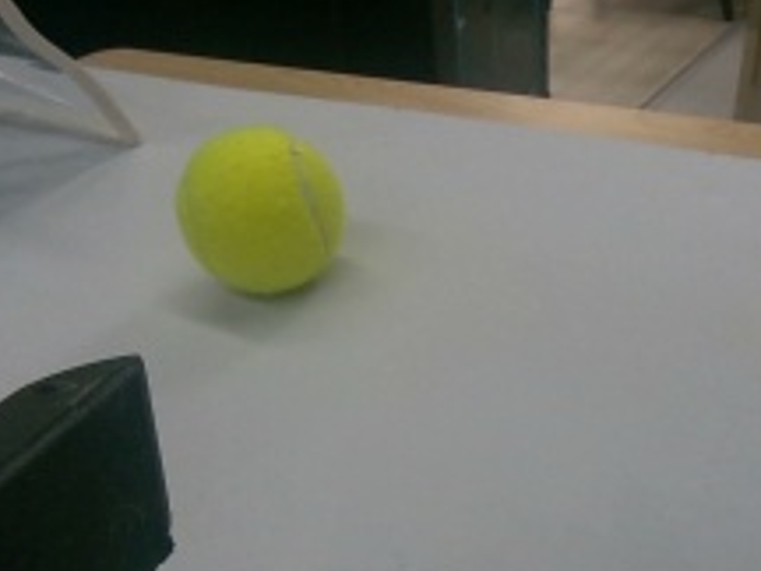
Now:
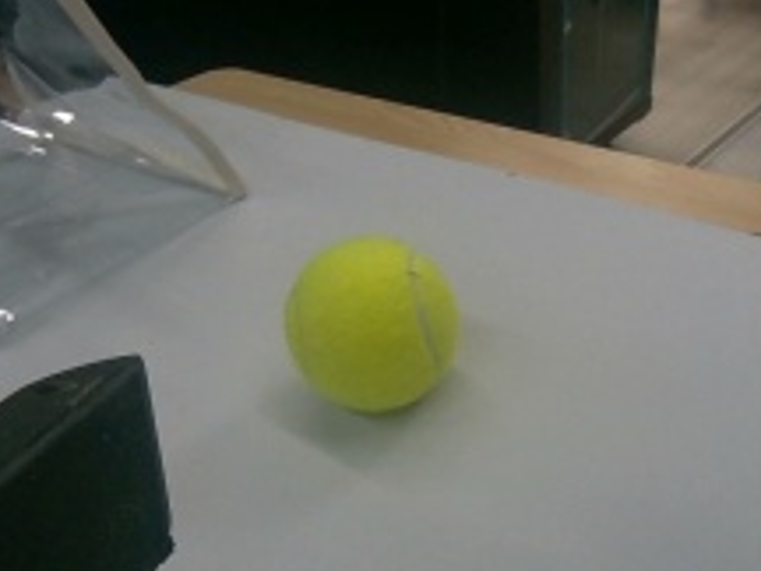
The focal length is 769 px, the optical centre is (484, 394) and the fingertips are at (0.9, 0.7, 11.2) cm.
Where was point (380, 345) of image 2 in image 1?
[267, 216]
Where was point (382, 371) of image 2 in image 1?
[271, 242]
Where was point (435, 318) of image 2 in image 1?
[319, 194]
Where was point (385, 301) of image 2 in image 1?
[269, 174]
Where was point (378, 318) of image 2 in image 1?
[264, 191]
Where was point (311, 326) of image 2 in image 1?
[201, 202]
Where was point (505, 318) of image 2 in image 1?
[396, 218]
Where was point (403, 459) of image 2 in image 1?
[299, 335]
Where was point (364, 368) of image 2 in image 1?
[254, 239]
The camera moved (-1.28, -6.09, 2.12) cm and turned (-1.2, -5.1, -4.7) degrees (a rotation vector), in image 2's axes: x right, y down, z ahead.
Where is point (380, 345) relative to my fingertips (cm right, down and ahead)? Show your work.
Match in image 1: (267, 216)
Lens distortion: small
Corrected for the turn = (267, 216) rotated by (1.2, 5.1, 4.7) degrees = (354, 188)
Shift in y = 188 − 345 = -157 px
Pixels from centre = 188 − 394 = -206 px
Depth = (focal length × move down − pixels from centre × move ahead) / shift = (769 × (-6.09) − (-206) × 2.12) / (-157) = (-4683.21 − (-436.72)) / (-157) = -4246.49 / (-157) = 27.0 cm
Right of the camera = (x − centre x) × depth / focal length = (380 − 484) × 27.0 / 769 = -3.7 cm
Down from the camera = (y − centre y) × depth / focal length = (345 − 394) × 27.0 / 769 = -1.7 cm
Offset = (right, down, depth) − fingertips = (-3.7, -1.7, 27.0) − (0.9, 0.7, 11.2) = (-4.6, -2.4, 15.8) cm
Between the fingers? no
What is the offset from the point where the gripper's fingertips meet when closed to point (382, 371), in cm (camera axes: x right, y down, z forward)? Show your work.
Match in image 1: (271, 242)
Lens distortion: small
Corrected for the turn = (271, 242) rotated by (1.2, 5.1, 4.7) degrees = (356, 214)
Shift in y = 214 − 371 = -157 px
Pixels from centre = 214 − 394 = -180 px
Depth = (focal length × move down − pixels from centre × move ahead) / shift = (769 × (-6.09) − (-180) × 2.12) / (-157) = (-4683.21 − (-381.6)) / (-157) = -4301.61 / (-157) = 27.4 cm
Right of the camera = (x − centre x) × depth / focal length = (382 − 484) × 27.4 / 769 = -3.6 cm
Down from the camera = (y − centre y) × depth / focal length = (371 − 394) × 27.4 / 769 = -0.8 cm
Offset = (right, down, depth) − fingertips = (-3.6, -0.8, 27.4) − (0.9, 0.7, 11.2) = (-4.5, -1.5, 16.2) cm
Between the fingers? no
